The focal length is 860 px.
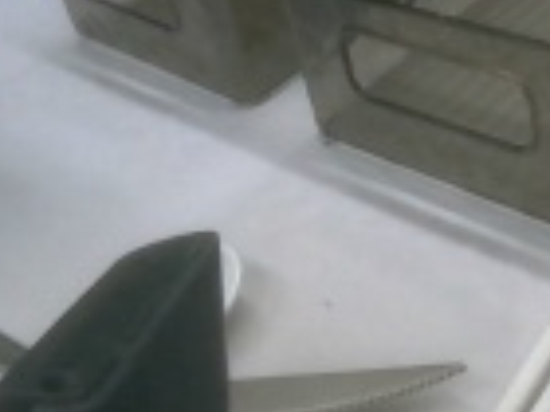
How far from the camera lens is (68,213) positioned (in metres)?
0.375

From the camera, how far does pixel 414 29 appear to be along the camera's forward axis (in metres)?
0.280

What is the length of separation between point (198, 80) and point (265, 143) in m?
0.061

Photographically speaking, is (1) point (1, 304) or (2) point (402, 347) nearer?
(2) point (402, 347)

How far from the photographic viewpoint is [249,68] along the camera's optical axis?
0.392m

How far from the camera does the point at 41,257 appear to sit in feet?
1.170

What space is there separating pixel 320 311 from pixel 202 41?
0.155 meters

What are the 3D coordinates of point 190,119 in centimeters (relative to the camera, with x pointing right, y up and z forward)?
(-3.7, 4.0, 40.6)

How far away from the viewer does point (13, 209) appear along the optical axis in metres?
0.387

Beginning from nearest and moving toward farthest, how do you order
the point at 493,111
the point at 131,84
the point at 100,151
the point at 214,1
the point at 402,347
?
the point at 402,347 < the point at 493,111 < the point at 214,1 < the point at 100,151 < the point at 131,84

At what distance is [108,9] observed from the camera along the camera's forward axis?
0.445 m

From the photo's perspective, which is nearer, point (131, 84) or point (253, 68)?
point (253, 68)

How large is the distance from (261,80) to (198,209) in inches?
3.06

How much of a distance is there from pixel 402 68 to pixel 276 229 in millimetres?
78

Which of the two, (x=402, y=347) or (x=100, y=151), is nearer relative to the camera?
(x=402, y=347)

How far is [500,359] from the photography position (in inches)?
10.13

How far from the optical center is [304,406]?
24.9 centimetres

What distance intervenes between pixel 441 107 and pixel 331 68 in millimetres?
45

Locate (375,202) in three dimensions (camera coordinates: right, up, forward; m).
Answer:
(0.039, 0.001, 0.329)

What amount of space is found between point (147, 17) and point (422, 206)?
17.5 centimetres

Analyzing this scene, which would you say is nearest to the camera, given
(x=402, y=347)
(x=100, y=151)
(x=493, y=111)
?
(x=402, y=347)

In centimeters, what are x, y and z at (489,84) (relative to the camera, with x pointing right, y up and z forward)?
(7.8, 4.5, 30.5)

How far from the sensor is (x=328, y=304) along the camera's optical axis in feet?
0.968
